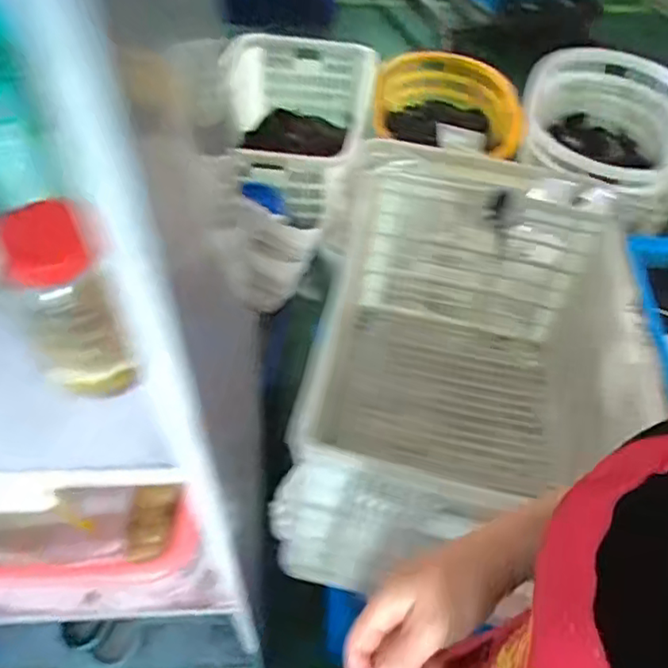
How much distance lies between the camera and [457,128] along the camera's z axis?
1.872m

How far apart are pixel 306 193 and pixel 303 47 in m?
0.506

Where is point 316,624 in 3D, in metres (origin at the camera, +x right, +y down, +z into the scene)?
(-0.033, 0.571, 1.199)

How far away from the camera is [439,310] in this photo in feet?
3.811

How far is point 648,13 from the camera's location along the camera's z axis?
187.5cm

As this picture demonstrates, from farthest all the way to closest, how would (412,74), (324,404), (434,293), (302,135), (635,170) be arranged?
(302,135) > (412,74) > (635,170) > (434,293) > (324,404)

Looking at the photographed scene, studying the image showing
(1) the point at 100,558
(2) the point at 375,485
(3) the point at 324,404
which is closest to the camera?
(2) the point at 375,485

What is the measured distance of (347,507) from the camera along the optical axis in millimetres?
681

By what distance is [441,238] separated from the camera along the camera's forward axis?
1075mm

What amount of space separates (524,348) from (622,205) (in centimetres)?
58.6

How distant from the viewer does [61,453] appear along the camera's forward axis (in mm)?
484

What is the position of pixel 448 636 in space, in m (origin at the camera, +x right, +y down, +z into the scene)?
(0.070, 0.184, 0.372)

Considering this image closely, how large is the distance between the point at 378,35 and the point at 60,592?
2.522 metres

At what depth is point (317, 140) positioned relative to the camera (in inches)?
80.22

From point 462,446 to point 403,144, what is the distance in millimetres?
815

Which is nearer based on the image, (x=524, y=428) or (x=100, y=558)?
(x=100, y=558)

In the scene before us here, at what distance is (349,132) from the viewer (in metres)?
2.033

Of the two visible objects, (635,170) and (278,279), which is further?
(635,170)

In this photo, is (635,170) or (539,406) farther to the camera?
(635,170)

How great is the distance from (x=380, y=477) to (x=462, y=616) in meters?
0.259

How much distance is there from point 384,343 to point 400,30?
192.6 centimetres

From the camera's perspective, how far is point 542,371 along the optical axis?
1.120 meters

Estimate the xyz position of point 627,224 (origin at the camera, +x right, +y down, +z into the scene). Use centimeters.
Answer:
(74.3, -27.8, 154.4)
